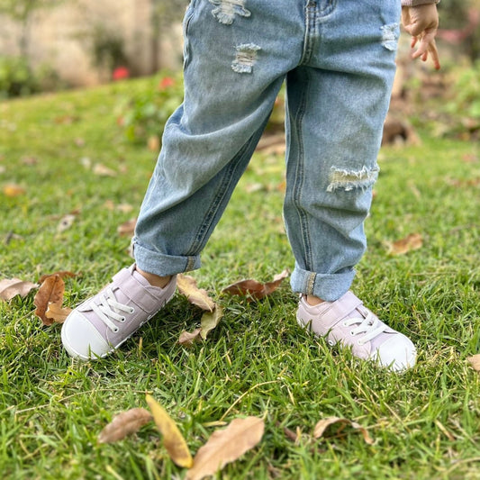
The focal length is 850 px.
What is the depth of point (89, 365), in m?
0.977
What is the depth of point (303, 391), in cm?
91.2
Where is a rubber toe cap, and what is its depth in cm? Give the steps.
Location: (83, 338)
Edges: (65, 321), (101, 356)
Apparent size = √((101 - 65)² + (356 - 321)²) = 50 px
Actual size ≈ 5.8 cm
Depth = focal length × actual size / apparent size = 850 × 5.8 / 50 = 98.6 cm
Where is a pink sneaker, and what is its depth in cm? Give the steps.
Location: (357, 331)
Edges: (300, 303), (415, 359)
Apparent size = √((415 - 300)² + (359 - 303)²) = 128 px
Actual size ≈ 15.2 cm
Depth = focal length × actual size / apparent size = 850 × 15.2 / 128 = 100.9 cm
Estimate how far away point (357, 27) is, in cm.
90.4
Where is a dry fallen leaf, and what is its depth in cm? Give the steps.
Location: (170, 434)
Edges: (147, 393), (188, 467)
Apparent size = √((188 - 147)² + (467 - 393)²) = 85 px
Actual size ≈ 8.1 cm
Depth = focal length × actual size / apparent size = 850 × 8.1 / 85 = 81.0 cm
